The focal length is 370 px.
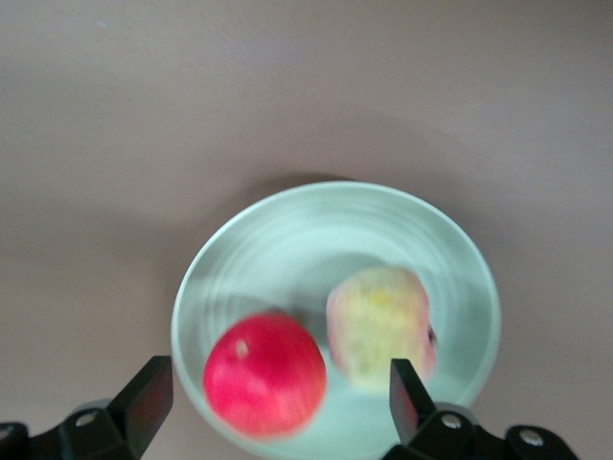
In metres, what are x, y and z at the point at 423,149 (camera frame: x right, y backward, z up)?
(0.075, -0.241, 0.054)

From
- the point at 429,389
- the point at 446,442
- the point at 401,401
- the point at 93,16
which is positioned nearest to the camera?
the point at 446,442

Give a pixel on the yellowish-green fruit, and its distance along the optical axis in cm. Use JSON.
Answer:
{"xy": [380, 328], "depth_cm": 21.9}

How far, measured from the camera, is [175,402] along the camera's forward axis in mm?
295

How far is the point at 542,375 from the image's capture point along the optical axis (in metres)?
0.293

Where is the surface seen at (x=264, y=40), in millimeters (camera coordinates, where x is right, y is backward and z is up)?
(-26, -220, 114)

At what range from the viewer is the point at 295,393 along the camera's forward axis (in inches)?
8.52

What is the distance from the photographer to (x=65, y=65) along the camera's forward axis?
8.73 inches

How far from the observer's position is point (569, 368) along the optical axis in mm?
292

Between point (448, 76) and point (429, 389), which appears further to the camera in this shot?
point (429, 389)

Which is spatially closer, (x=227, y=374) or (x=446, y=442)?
(x=446, y=442)

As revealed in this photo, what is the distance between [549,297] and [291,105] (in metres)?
0.233

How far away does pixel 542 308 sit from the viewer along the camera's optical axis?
0.276m

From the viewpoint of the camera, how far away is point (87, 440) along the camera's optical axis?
9.8cm

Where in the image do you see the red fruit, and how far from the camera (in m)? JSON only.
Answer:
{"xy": [264, 376], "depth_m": 0.212}

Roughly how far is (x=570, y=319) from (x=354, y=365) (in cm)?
18.1

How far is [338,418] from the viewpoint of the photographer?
29.0cm

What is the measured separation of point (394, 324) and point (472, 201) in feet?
0.336

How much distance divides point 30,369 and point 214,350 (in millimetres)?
166
